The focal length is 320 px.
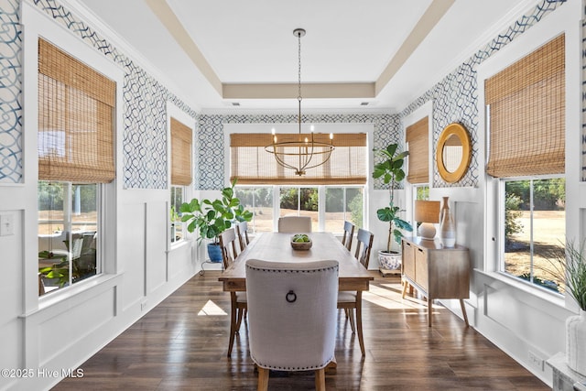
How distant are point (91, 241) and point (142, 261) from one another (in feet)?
2.32

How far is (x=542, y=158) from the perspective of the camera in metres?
2.29

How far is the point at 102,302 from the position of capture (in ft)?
9.02

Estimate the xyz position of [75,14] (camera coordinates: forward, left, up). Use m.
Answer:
(2.40, 1.62, 1.35)

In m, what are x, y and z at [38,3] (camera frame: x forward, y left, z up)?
(2.09, 1.65, 1.25)

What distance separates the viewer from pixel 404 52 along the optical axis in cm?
355

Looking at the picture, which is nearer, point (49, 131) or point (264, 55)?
point (49, 131)

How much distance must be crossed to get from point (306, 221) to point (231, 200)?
1.25 m

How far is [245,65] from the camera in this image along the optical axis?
4.12 metres

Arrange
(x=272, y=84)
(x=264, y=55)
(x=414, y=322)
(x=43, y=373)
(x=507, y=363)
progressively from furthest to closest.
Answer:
(x=272, y=84)
(x=264, y=55)
(x=414, y=322)
(x=507, y=363)
(x=43, y=373)

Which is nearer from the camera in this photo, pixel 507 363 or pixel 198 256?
pixel 507 363

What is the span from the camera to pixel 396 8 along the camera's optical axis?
2.87 metres

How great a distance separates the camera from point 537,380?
226cm

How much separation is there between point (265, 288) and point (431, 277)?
2055mm

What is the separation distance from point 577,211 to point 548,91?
873 millimetres

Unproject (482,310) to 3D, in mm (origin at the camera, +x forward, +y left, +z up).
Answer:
(2994, -1759, -1074)

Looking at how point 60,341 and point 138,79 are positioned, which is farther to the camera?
point 138,79

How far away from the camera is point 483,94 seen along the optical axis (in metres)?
2.98

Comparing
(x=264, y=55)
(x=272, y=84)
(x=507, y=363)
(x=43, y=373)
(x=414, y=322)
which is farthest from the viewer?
(x=272, y=84)

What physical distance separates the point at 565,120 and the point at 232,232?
2720 mm

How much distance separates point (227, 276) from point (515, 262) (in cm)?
245

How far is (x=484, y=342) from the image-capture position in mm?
2809

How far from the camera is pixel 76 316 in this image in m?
2.43
